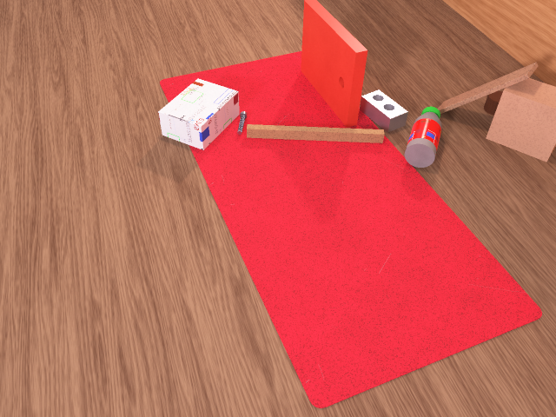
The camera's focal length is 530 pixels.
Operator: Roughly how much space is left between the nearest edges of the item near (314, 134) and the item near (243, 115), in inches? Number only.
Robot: 0.3
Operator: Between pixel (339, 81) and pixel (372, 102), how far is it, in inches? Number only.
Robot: 2.7
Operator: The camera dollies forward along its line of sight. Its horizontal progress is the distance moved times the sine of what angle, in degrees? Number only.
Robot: 44
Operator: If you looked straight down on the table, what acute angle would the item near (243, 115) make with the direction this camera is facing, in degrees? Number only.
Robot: 4
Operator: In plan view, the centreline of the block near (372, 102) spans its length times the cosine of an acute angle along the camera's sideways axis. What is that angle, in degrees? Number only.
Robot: 58
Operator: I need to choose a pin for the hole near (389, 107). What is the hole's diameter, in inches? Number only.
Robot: 0.8
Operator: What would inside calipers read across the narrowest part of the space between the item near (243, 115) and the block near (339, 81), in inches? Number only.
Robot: 5.7
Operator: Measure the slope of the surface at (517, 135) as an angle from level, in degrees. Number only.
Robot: 90
